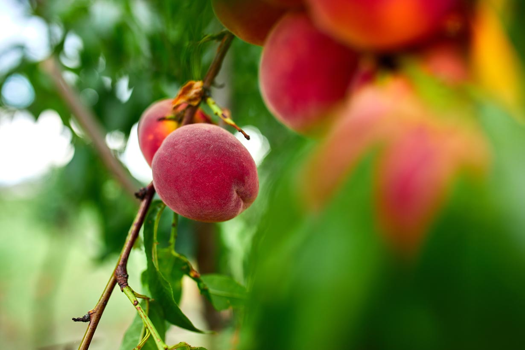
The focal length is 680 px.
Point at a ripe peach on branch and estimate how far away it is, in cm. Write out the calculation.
Pixel: (205, 173)
Edges: (158, 149), (254, 199)
Span in pixels = √((254 − 158)² + (199 − 149)²) = 108 px
True span ≈ 7.4 cm
Depth = focal length × true span / span in pixels = 680 × 7.4 / 108 = 46.6 cm
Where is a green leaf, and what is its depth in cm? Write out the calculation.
Pixel: (157, 276)
Edges: (151, 205), (176, 325)
Span in pixels = √((176 − 151)² + (325 − 205)²) = 123 px
True span ≈ 8.8 cm
Depth = focal length × true span / span in pixels = 680 × 8.8 / 123 = 48.7 cm
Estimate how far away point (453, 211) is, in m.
0.258
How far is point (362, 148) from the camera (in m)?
0.272
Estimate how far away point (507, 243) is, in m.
0.253
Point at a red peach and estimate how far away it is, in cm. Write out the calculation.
Pixel: (303, 72)
Edges: (300, 13), (306, 132)
Span in pixels = √((306 − 300)² + (132 − 13)²) = 119 px
True span ≈ 5.7 cm
Depth = focal length × true span / span in pixels = 680 × 5.7 / 119 = 32.6 cm
